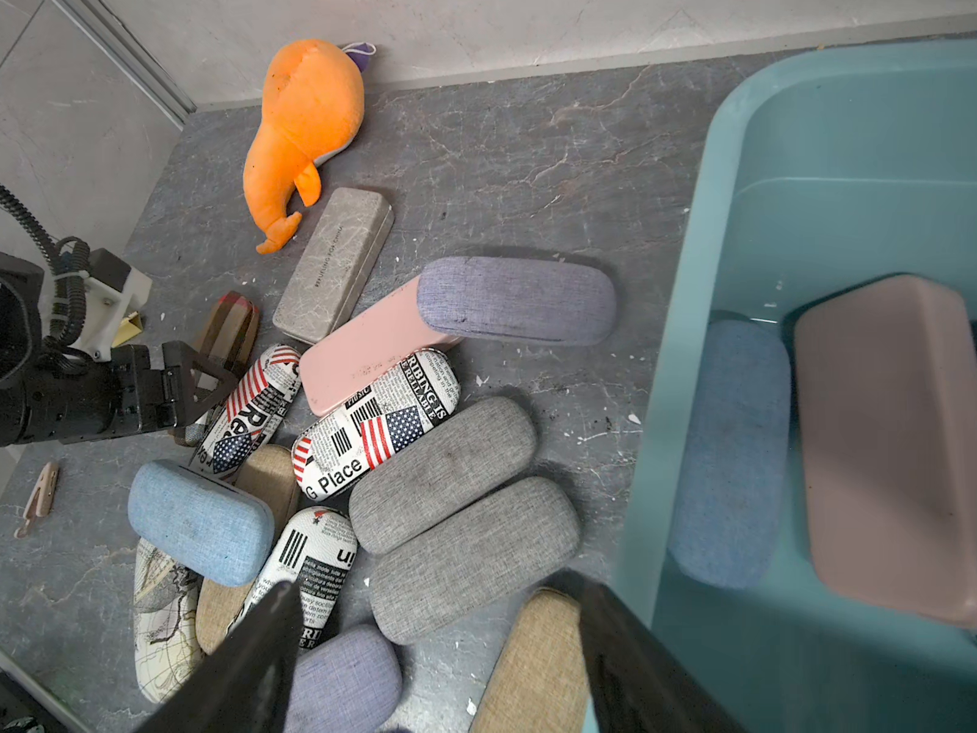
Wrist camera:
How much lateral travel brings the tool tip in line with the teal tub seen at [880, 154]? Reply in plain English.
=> About 19.1 cm right.
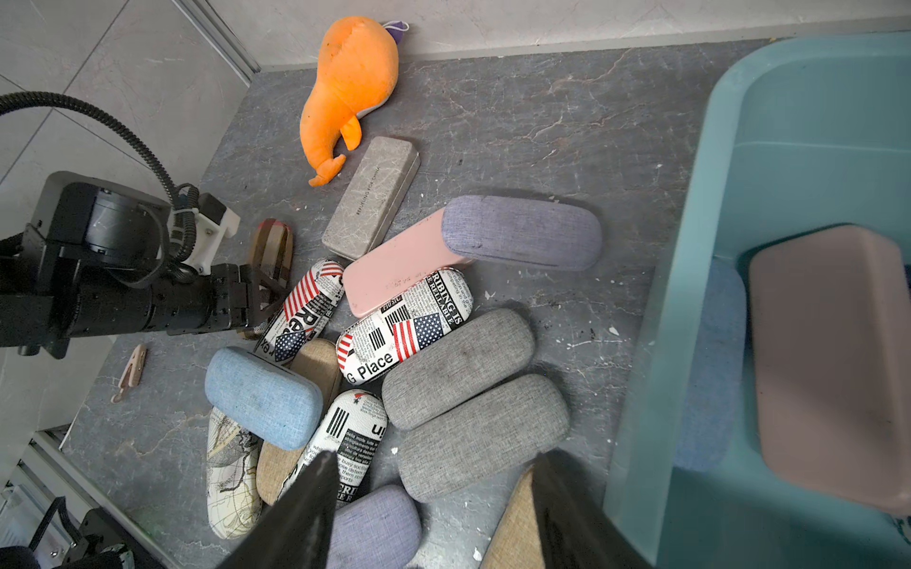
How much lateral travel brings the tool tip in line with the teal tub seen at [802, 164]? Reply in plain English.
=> About 22.2 cm right.
